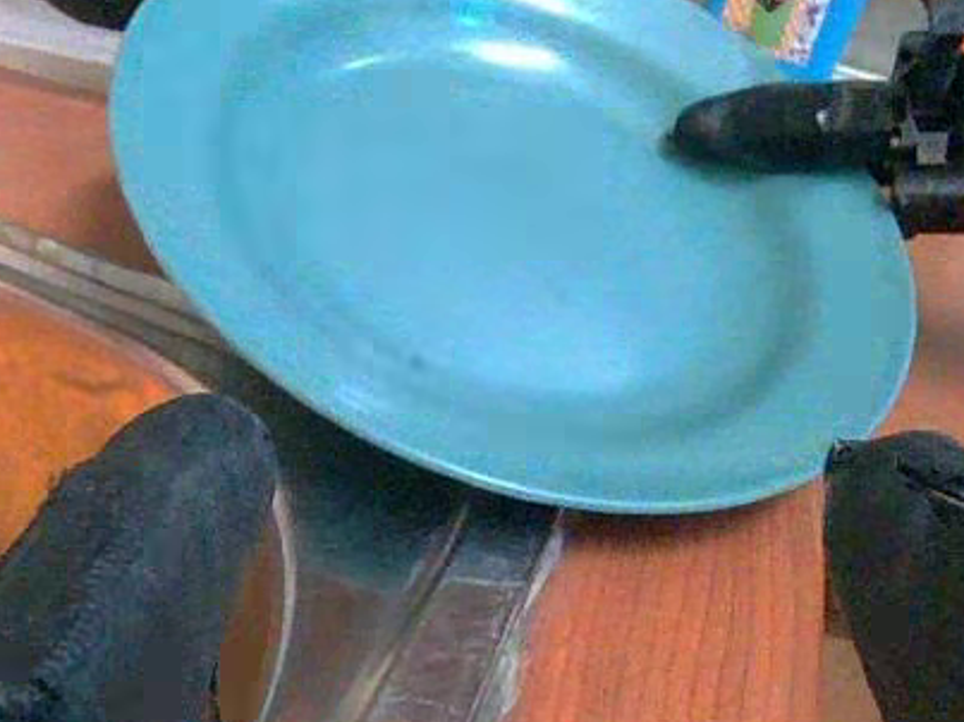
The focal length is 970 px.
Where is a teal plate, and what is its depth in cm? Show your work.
Pixel: (474, 209)
Endpoints: (131, 22), (893, 402)
Apparent span = sqrt((893 - 131)^2 + (402 - 22)^2) = 851 px
Physical span ≈ 22.5 cm
Distance from the camera = focal length * physical span / apparent span = 970 * 22.5 / 851 = 25.6 cm
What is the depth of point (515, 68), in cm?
32.8
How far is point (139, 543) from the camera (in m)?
0.072
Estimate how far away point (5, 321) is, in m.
0.262
